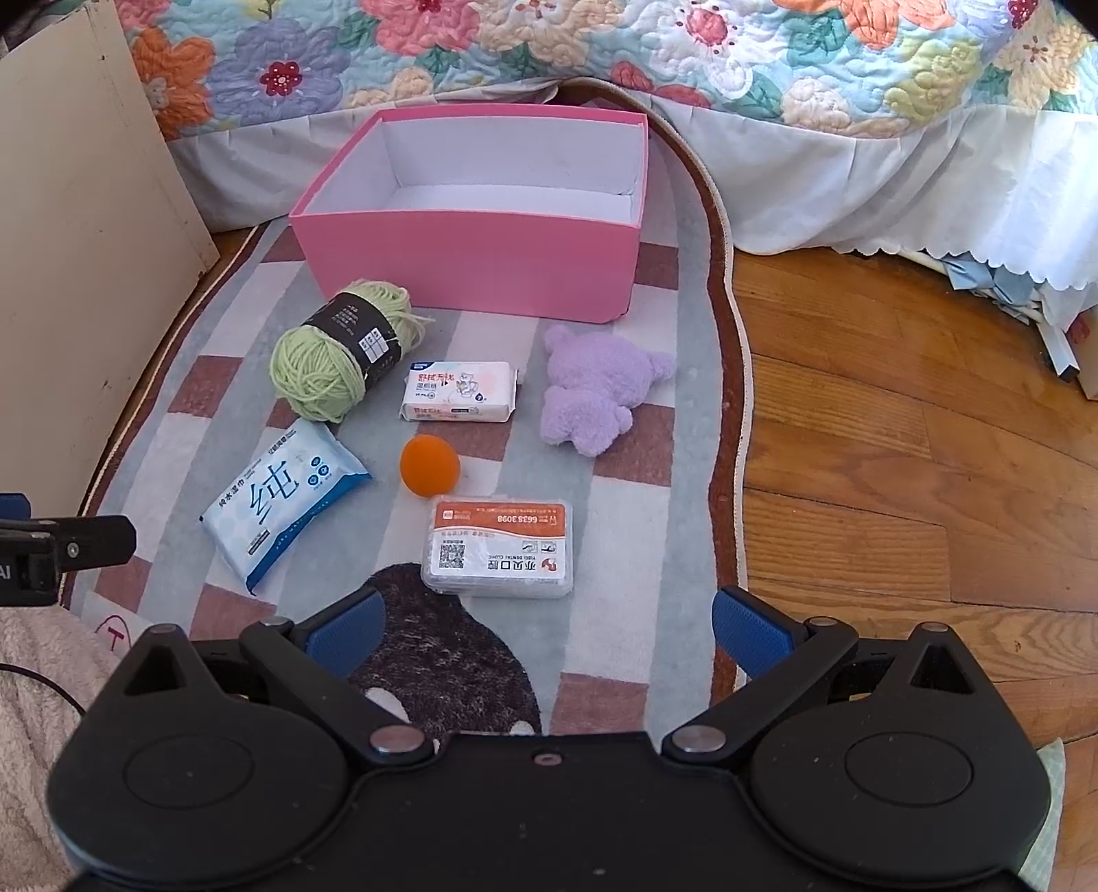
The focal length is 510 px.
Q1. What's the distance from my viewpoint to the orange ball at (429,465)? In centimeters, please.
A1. 31.9 centimeters

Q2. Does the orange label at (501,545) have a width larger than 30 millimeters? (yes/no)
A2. yes

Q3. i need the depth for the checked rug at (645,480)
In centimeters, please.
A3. 35.6 centimeters

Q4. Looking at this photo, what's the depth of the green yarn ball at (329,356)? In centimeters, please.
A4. 32.3 centimeters

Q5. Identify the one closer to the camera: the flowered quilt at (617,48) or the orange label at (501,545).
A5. the orange label

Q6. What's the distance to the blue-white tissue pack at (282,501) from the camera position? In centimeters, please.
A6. 31.6 centimeters

